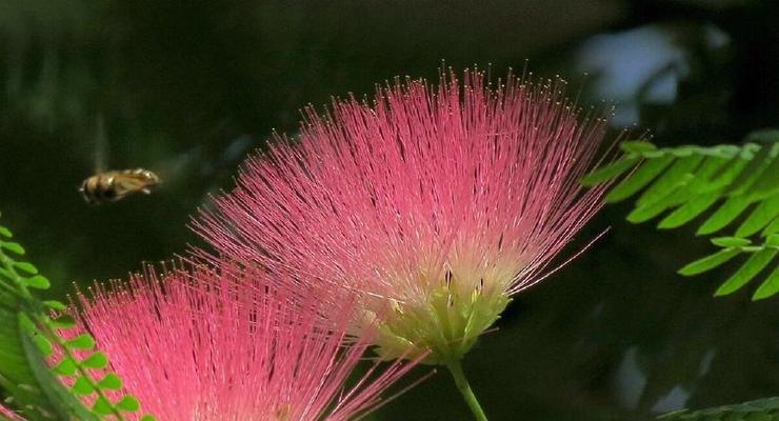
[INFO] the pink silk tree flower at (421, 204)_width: 5.2 cm
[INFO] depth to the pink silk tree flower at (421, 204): 22.3 cm
